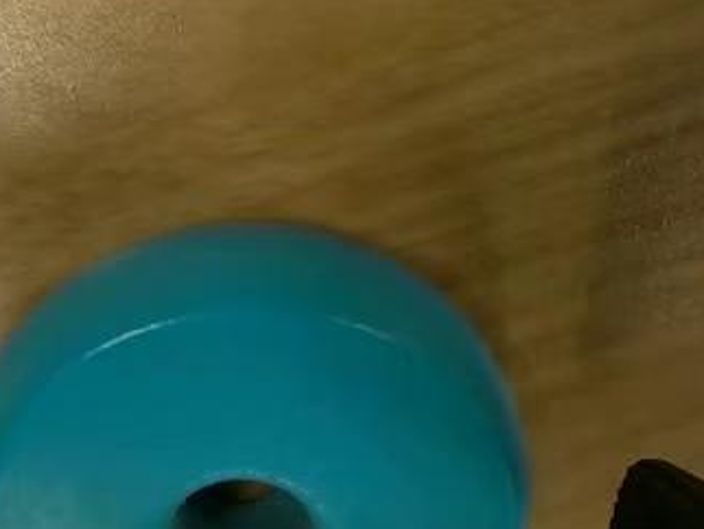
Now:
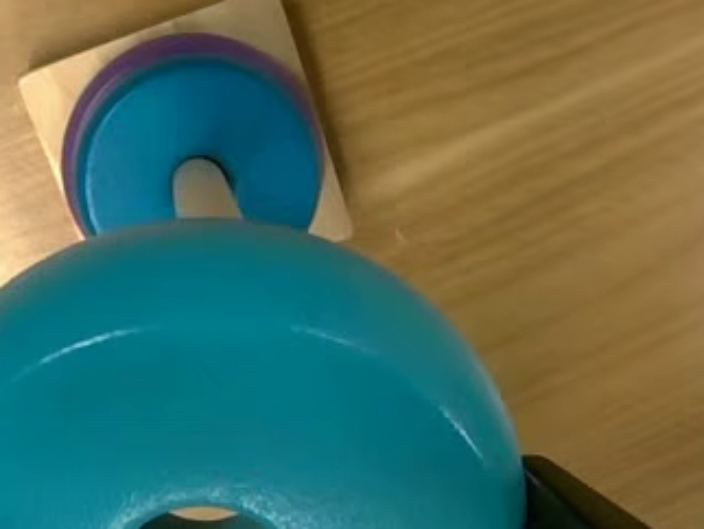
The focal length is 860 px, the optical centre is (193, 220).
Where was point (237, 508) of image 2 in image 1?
moved
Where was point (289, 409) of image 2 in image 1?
moved
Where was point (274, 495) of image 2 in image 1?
moved
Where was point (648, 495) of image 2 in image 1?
out of view
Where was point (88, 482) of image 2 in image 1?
moved
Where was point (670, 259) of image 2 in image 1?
out of view
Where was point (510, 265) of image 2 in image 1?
out of view
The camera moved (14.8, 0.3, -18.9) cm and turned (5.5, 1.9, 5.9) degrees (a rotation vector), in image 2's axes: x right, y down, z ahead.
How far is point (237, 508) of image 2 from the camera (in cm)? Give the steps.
In image 1: it moved, so can't triangulate
Depth by eye ≈ 7.7 cm
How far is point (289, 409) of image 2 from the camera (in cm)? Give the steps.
In image 1: it moved, so can't triangulate
Depth by eye ≈ 7.5 cm
